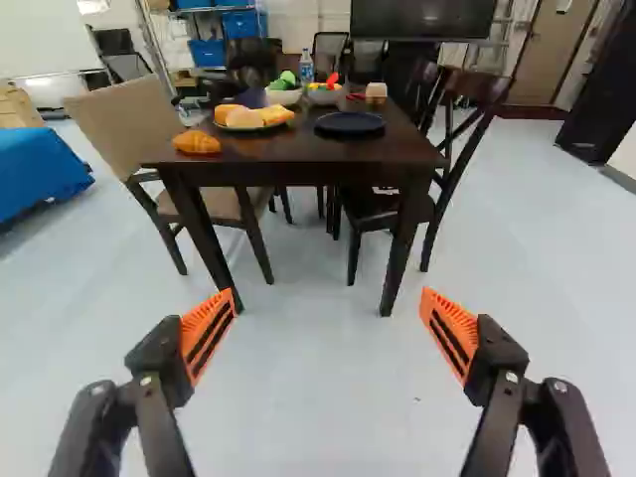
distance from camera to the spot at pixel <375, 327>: 103.1 cm
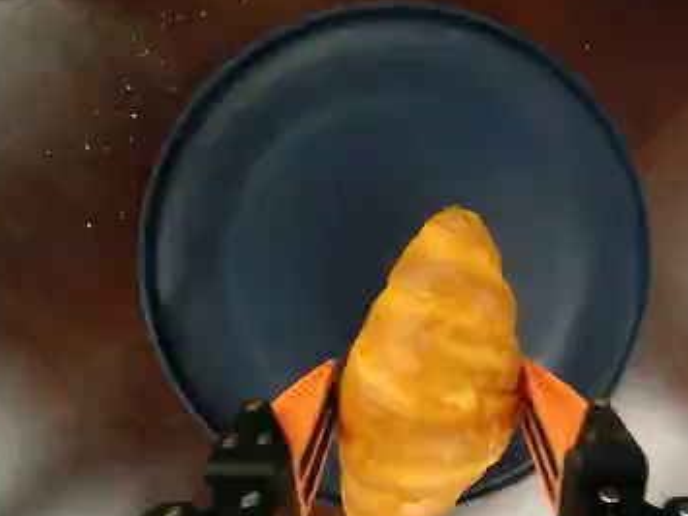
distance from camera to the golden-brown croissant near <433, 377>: 15.2 cm
